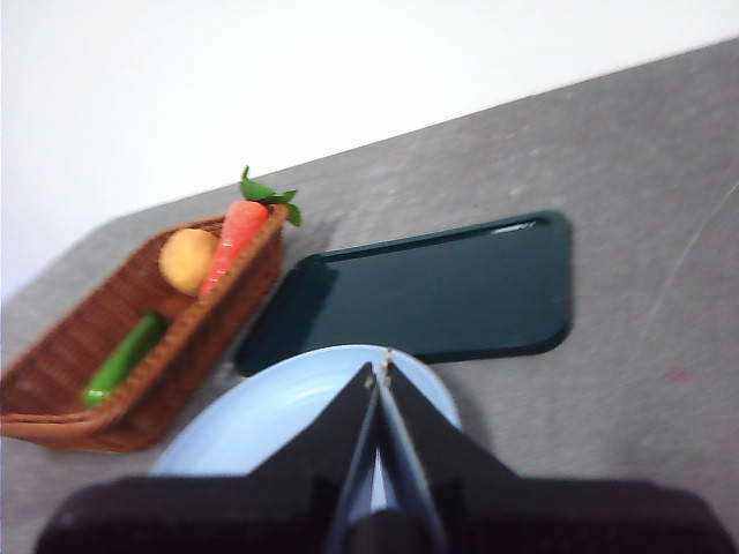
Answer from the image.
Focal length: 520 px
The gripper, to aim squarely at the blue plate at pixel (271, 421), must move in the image down.
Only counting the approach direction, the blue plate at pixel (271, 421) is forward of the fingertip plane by nineteen centimetres.
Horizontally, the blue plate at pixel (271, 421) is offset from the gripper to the left.
